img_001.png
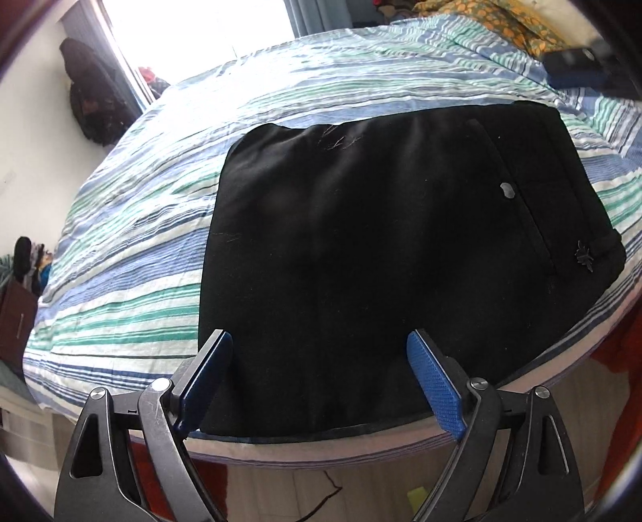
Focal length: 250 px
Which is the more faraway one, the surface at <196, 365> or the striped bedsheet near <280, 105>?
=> striped bedsheet near <280, 105>
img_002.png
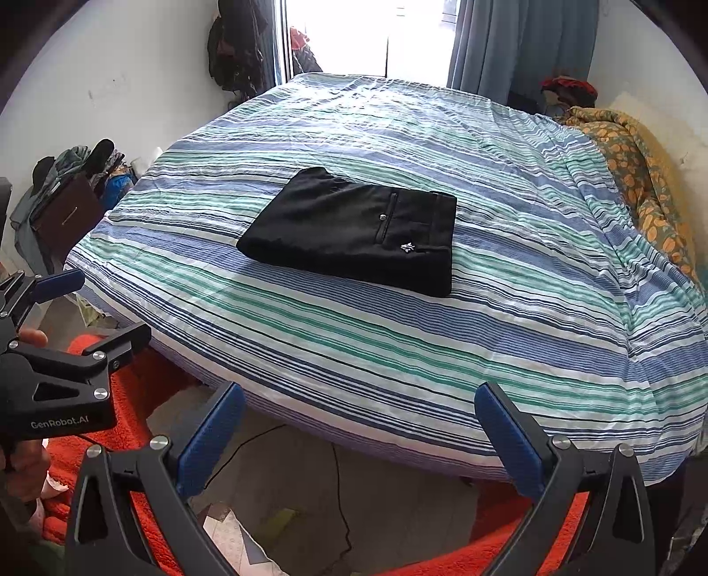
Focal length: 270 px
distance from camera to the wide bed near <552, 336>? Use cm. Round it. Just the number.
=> 35
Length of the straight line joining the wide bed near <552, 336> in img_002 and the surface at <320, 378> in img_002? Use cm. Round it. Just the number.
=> 36
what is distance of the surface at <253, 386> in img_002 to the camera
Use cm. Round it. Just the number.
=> 32
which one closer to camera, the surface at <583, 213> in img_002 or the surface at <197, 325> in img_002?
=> surface at <197, 325> in img_002
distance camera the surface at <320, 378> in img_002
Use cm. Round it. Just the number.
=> 32
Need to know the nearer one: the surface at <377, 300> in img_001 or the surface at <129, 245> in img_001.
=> surface at <377, 300> in img_001
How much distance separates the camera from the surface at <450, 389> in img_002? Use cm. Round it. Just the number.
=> 31
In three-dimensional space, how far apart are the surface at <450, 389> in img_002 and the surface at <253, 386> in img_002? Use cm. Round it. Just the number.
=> 25
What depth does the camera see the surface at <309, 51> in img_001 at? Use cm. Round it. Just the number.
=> 87
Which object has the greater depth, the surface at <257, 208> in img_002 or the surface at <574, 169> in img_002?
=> surface at <574, 169> in img_002
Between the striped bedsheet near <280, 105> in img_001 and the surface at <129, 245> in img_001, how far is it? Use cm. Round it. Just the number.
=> 39
